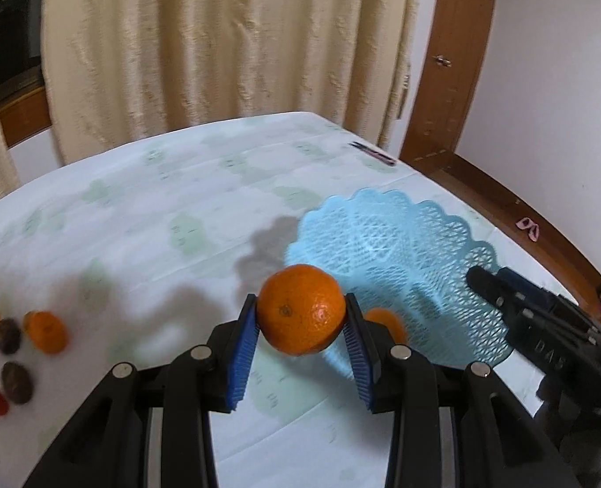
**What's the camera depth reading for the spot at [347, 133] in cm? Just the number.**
53.4

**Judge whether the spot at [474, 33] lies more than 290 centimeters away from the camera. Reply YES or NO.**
NO

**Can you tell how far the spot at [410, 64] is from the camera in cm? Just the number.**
106.1

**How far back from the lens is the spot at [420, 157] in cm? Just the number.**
178.7

